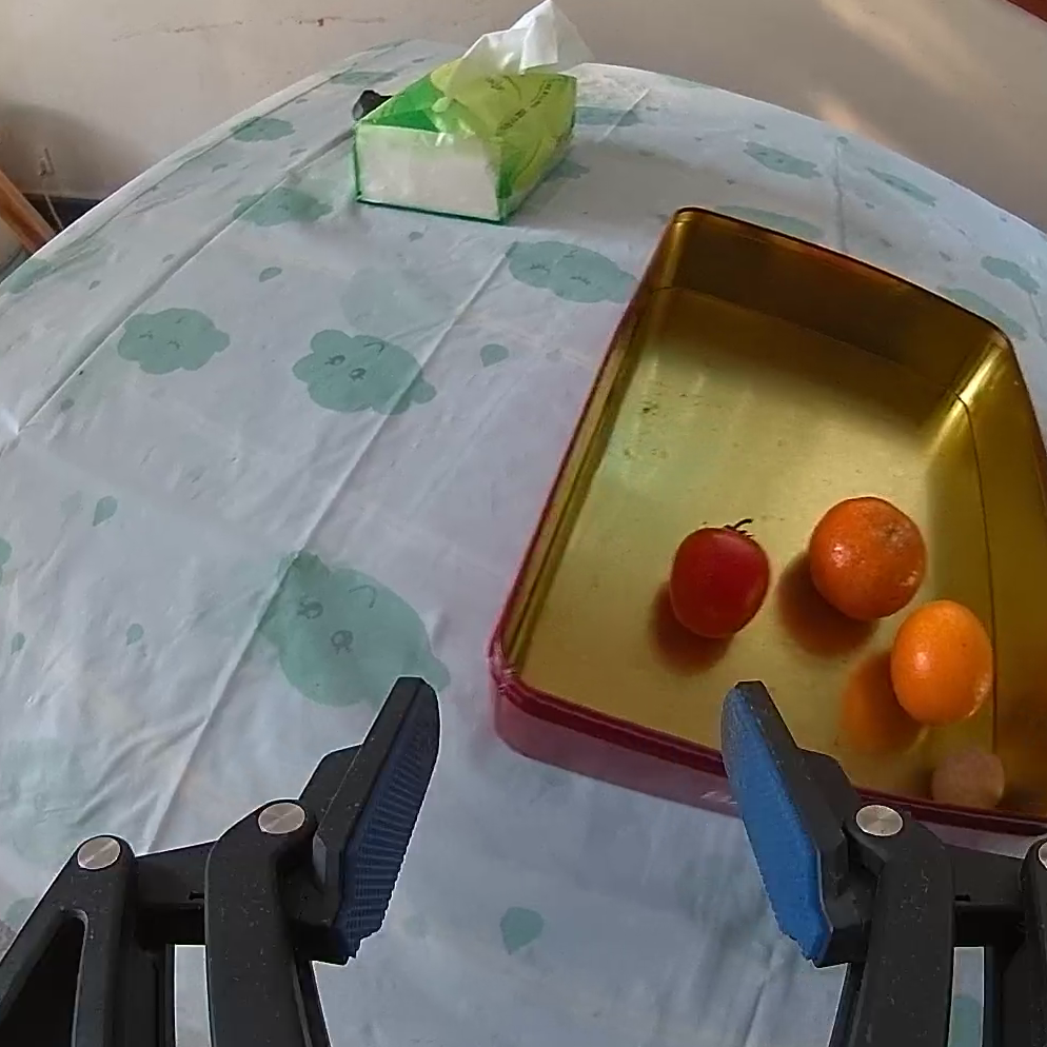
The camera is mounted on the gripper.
In the horizontal range covered by the red tomato near (716, 578) and the small brown fruit near (970, 775), is the small brown fruit near (970, 775) at the right or left end? Return JSON.
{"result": "right"}
To set a block down between the red tomato near (716, 578) and the small brown fruit near (970, 775) in the image, which side of the red tomato near (716, 578) should it go on, left or right? Return JSON.
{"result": "right"}
